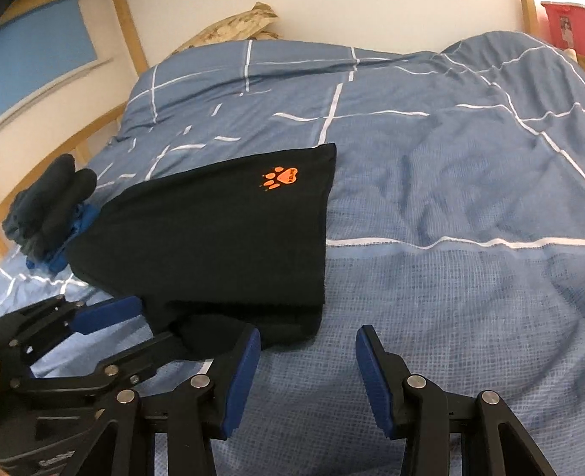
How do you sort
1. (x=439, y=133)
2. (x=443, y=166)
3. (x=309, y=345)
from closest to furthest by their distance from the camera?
(x=309, y=345), (x=443, y=166), (x=439, y=133)

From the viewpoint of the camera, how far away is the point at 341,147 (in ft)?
1.00

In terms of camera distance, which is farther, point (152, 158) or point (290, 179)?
point (152, 158)

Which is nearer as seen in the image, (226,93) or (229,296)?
(229,296)

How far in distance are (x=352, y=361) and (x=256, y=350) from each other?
4.8 cm

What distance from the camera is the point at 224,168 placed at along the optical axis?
29.6 cm

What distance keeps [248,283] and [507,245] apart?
0.17 meters

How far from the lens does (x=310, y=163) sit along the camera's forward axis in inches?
10.82

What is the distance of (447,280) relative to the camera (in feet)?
0.41

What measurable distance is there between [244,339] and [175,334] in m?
0.06

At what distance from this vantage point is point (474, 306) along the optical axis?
109 millimetres

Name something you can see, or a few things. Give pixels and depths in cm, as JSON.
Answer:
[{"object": "blue garment", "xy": [83, 224], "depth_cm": 35.7}]

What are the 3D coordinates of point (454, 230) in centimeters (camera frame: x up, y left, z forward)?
(0.8, -11.4, 16.1)

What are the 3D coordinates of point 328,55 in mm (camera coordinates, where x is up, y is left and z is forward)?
(590, -103, 689)

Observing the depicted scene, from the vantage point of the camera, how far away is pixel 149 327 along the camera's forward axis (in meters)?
0.15

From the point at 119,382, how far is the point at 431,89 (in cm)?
55.3

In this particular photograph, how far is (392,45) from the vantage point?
0.77 meters

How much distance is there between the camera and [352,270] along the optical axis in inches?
6.15
